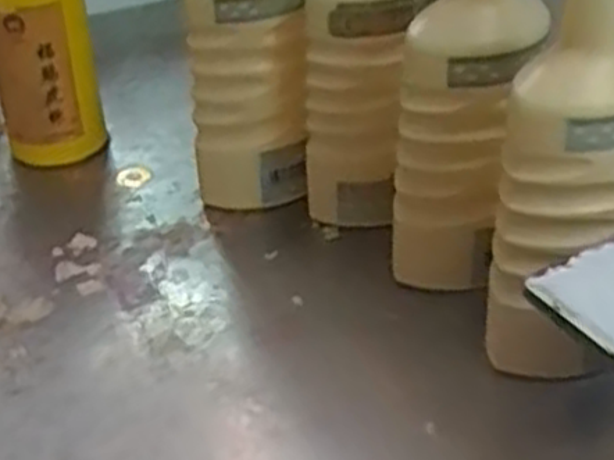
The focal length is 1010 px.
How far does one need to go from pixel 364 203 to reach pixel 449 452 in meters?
0.211

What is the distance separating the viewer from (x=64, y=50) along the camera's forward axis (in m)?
0.727

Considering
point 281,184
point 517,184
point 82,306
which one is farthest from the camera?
point 281,184

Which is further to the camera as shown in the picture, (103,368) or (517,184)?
(103,368)

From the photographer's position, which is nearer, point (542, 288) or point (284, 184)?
point (542, 288)

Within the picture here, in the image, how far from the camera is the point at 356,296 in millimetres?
651

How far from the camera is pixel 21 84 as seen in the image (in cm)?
70.6

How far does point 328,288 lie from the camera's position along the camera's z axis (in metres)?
0.658

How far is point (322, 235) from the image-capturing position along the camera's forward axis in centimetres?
70.8

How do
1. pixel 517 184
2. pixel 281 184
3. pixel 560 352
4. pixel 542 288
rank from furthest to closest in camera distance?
pixel 281 184 → pixel 560 352 → pixel 517 184 → pixel 542 288

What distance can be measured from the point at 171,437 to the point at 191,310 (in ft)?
0.358

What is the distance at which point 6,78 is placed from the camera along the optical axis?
0.702 metres

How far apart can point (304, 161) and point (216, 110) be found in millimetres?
73

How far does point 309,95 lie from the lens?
0.685 meters

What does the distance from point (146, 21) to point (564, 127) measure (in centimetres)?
53.1

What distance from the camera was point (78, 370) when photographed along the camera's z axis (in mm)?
599

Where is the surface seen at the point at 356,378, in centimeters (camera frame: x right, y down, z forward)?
(2.8, 8.5, 58.4)

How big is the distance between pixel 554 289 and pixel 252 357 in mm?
216

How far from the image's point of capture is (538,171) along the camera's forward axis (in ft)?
1.683

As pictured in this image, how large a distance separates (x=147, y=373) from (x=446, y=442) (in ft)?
0.581

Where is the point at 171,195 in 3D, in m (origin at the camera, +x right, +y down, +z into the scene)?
(-0.102, -0.026, 0.758)

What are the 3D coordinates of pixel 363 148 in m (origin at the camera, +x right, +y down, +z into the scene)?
(0.038, -0.055, 0.673)

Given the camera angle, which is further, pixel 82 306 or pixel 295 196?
pixel 295 196
